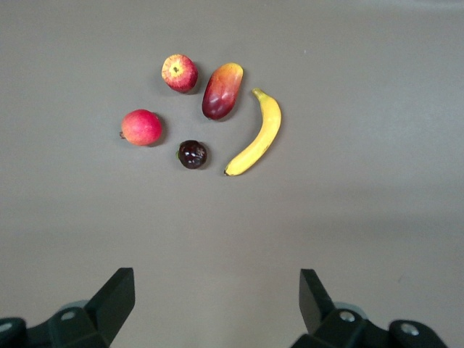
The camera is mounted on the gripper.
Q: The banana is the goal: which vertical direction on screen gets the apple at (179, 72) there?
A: down
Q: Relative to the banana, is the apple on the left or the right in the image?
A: left
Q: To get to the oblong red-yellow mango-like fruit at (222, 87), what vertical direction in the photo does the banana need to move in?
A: up
